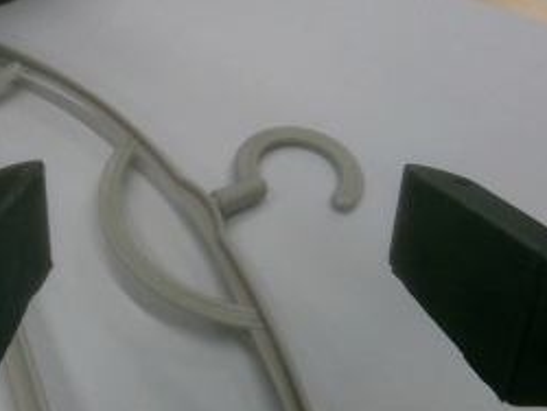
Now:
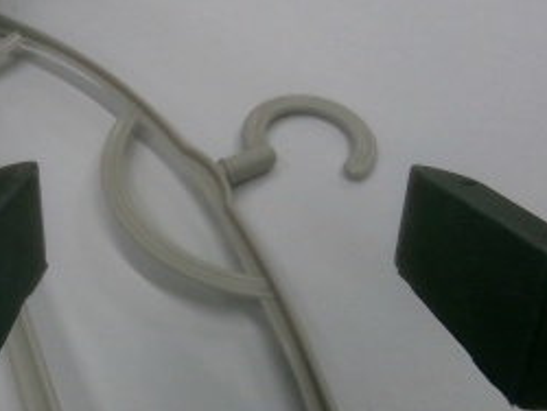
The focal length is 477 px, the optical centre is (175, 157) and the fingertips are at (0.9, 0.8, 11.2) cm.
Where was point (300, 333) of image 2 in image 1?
[288, 361]
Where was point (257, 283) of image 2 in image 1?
[248, 313]
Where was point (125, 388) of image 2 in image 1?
out of view
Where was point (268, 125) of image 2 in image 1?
[259, 157]
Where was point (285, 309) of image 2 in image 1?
[274, 339]
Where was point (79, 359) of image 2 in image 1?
[77, 388]
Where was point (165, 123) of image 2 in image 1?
[160, 154]
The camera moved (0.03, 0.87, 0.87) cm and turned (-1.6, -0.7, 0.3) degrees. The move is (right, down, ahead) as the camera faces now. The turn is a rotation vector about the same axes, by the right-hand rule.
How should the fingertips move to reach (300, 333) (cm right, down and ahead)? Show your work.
Same point in image 1: (288, 361)
Lens distortion: small, but the point shifts too little to triangulate reliably
Estimated depth ≈ 16.4 cm
Right of the camera = (x − centre x) × depth / focal length = (300 − 175) × 16.4 / 477 = 4.3 cm
Down from the camera = (y − centre y) × depth / focal length = (333 − 157) × 16.4 / 477 = 6.1 cm
Offset = (right, down, depth) − fingertips = (4.3, 6.1, 16.4) − (0.9, 0.8, 11.2) = (3.4, 5.3, 5.2) cm
If I closed now, would that point be between the fingertips? no
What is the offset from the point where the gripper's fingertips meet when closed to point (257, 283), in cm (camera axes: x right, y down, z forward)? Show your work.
Same point in image 1: (248, 313)
Lens distortion: small, but the point shifts too little to triangulate reliably
Estimated depth ≈ 17.7 cm
Right of the camera = (x − centre x) × depth / focal length = (257 − 175) × 17.7 / 477 = 3.0 cm
Down from the camera = (y − centre y) × depth / focal length = (283 − 157) × 17.7 / 477 = 4.7 cm
Offset = (right, down, depth) − fingertips = (3.0, 4.7, 17.7) − (0.9, 0.8, 11.2) = (2.1, 3.9, 6.5) cm
If I closed now, would that point be between the fingertips? no
